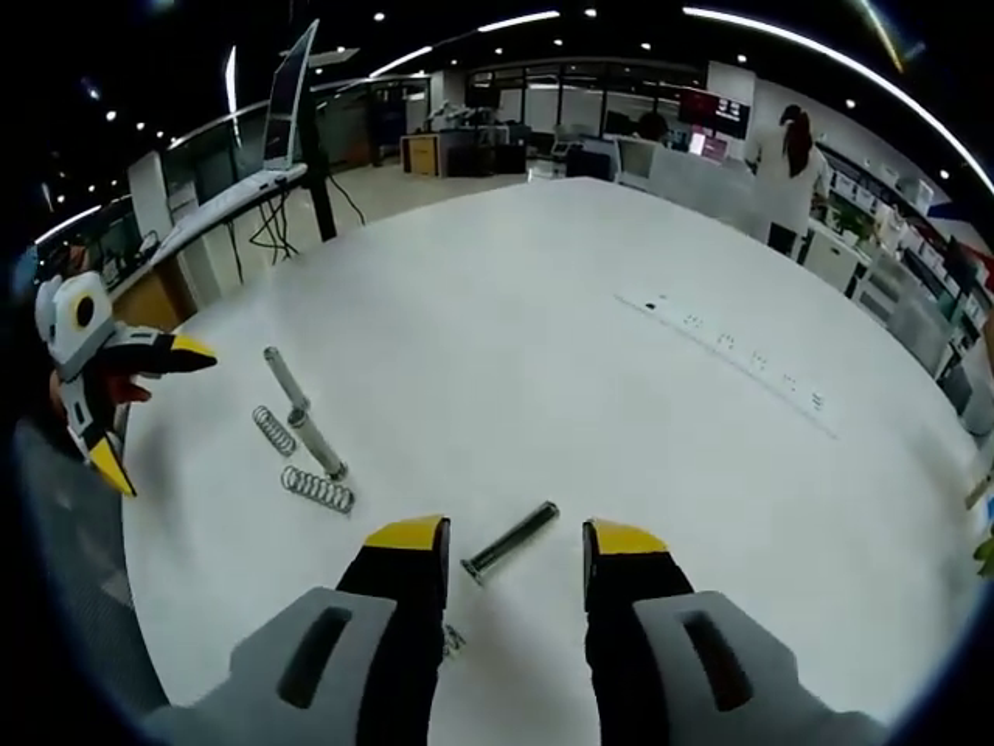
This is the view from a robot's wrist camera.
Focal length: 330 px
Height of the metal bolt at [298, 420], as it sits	2.3 in
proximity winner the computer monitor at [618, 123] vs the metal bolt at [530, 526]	the metal bolt
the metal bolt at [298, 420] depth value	5.7 in
